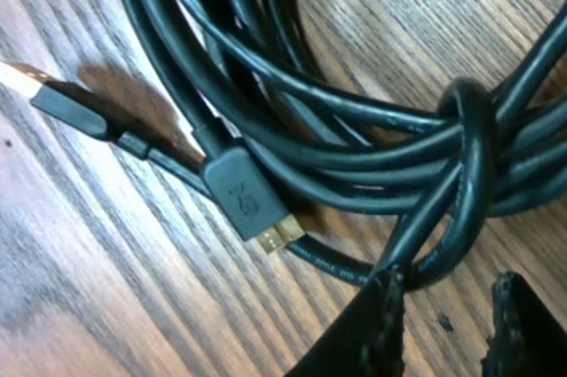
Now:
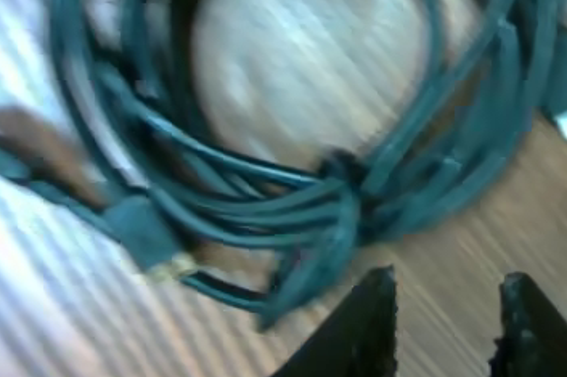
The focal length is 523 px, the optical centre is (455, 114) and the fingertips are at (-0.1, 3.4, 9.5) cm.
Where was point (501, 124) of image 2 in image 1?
out of view
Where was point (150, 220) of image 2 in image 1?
[249, 177]
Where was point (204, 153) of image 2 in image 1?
[302, 92]
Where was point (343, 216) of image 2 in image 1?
[466, 168]
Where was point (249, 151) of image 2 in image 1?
[363, 91]
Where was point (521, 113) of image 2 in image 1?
out of view
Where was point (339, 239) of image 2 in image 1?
[461, 200]
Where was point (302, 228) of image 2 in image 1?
[423, 186]
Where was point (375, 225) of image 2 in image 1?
[519, 182]
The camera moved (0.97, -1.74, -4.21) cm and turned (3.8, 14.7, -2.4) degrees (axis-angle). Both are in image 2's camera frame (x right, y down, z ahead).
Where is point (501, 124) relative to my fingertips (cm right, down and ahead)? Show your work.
Match in image 1: out of view, so can't triangulate
Depth ~ 15.5 cm
Right of the camera = (x - centre x) * depth / focal length = (501 - 455) * 15.5 / 523 = 1.4 cm
Down from the camera = (y - centre y) * depth / focal length = (124 - 114) * 15.5 / 523 = 0.3 cm
Offset = (right, down, depth) - fingertips = (1.4, 0.3, 15.5) - (-0.1, 3.4, 9.5) = (1.5, -3.1, 6.0) cm
Between the fingers? no
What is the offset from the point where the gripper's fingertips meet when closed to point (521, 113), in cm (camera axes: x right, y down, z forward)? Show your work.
Match in image 1: out of view, so can't triangulate
Depth ~ 15.4 cm
Right of the camera = (x - centre x) * depth / focal length = (521 - 455) * 15.4 / 523 = 1.9 cm
Down from the camera = (y - centre y) * depth / focal length = (113 - 114) * 15.4 / 523 = 0.0 cm
Offset = (right, down, depth) - fingertips = (1.9, 0.0, 15.4) - (-0.1, 3.4, 9.5) = (2.0, -3.4, 5.9) cm
Between the fingers? no
